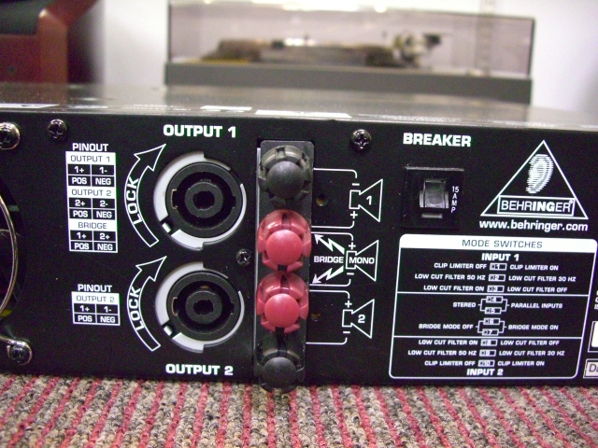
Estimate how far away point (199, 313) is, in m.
0.212
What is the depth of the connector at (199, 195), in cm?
21.2
